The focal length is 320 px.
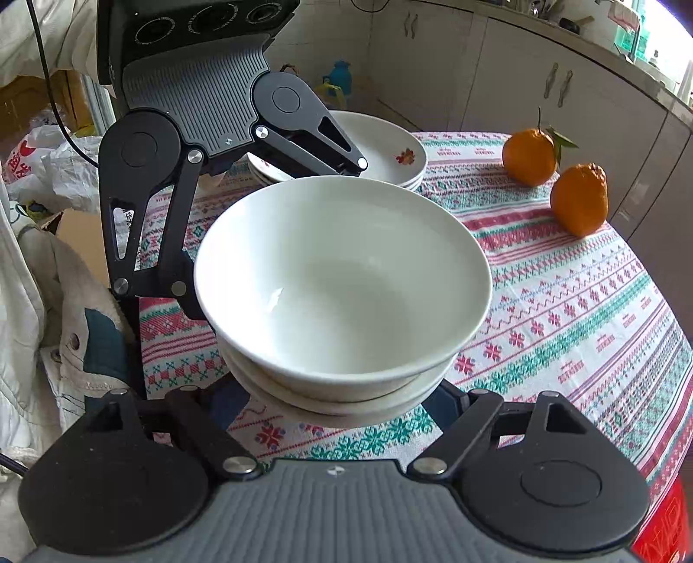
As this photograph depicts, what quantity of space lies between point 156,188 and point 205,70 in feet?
0.23

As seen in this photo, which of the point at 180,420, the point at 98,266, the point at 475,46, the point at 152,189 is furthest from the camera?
the point at 475,46

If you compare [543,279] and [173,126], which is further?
[543,279]

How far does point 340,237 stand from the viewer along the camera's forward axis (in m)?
0.15

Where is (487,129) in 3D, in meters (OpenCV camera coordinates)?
(0.600, -0.670, 1.058)

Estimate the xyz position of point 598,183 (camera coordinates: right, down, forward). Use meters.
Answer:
(0.299, -0.130, 0.260)

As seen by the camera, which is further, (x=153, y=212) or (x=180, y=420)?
(x=153, y=212)

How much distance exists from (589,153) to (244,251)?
1.09 m

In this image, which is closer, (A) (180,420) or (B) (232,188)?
(A) (180,420)

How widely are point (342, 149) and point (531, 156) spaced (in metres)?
0.31

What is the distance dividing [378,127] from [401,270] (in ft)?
0.90

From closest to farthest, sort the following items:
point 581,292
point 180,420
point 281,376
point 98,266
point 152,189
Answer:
1. point 180,420
2. point 281,376
3. point 152,189
4. point 581,292
5. point 98,266

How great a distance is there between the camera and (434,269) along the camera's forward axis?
135 millimetres

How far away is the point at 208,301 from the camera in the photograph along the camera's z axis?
0.09 meters

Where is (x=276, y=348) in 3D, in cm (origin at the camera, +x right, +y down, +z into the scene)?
(-2.4, 2.1, 13.0)

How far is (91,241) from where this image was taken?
1.949 ft

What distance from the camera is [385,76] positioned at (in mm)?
1493

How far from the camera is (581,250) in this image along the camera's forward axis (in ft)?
1.01

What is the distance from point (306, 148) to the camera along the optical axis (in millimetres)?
179

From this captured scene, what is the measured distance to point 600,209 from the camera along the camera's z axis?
272 millimetres

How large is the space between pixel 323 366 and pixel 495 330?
6.78 inches

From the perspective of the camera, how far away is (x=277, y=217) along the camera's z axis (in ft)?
0.46

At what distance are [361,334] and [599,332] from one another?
272 mm
